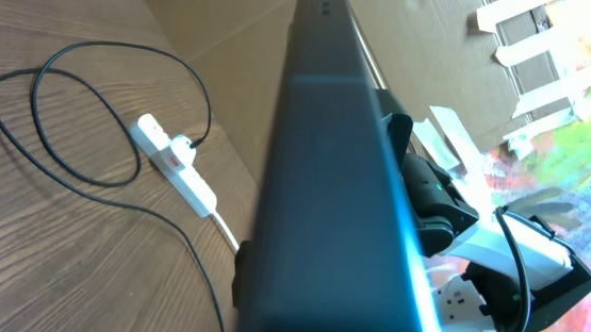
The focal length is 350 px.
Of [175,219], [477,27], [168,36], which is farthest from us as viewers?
[168,36]

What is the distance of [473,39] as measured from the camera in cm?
87.0

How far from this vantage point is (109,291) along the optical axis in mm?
379

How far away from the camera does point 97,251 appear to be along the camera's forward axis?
1.284 ft

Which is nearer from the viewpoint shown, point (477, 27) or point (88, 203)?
point (88, 203)

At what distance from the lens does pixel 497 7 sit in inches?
33.34

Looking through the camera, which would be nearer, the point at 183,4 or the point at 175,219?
the point at 175,219

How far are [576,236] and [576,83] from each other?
445 mm

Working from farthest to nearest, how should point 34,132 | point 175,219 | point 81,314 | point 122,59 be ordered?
point 122,59 > point 175,219 > point 34,132 > point 81,314

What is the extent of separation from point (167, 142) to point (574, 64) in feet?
3.235

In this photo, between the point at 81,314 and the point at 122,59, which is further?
the point at 122,59

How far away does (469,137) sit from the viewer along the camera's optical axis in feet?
3.075

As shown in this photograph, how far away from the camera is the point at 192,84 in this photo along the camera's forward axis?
0.922m

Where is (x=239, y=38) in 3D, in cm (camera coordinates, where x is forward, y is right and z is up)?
(92.1, -14.9, 33.5)

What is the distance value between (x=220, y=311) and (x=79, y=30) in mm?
514

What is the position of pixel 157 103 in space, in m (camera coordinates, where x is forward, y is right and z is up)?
(0.697, -0.278, 0.125)

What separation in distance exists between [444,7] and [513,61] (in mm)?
224

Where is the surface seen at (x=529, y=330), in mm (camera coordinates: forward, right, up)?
(400, 277, -195)

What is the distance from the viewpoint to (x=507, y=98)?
90.2 centimetres

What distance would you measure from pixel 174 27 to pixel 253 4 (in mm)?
223

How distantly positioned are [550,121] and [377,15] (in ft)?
1.761

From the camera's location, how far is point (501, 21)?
2.805 feet

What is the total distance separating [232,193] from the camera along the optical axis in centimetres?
82.8
